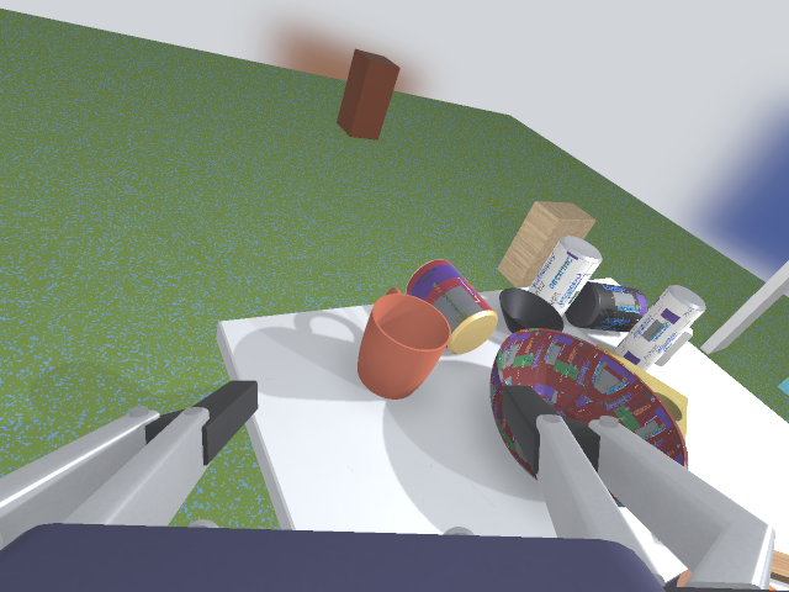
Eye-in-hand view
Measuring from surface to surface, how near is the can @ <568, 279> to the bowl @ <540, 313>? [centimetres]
0.7

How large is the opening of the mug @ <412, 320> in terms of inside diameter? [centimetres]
8.1

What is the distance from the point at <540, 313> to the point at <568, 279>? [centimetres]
6.5

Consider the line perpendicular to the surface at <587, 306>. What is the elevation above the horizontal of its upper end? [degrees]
0

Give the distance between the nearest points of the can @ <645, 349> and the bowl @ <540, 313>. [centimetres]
10.9

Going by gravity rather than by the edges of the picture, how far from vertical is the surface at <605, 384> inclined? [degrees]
22

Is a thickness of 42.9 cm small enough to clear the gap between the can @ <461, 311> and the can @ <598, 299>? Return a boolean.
False

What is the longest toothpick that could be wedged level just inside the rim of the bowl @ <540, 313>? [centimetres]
9.7

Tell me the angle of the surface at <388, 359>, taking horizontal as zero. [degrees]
88

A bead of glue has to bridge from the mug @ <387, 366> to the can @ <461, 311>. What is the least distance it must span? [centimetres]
3.9

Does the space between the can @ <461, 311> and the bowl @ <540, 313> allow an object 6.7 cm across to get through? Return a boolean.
False

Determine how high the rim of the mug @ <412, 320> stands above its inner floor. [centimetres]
7.7

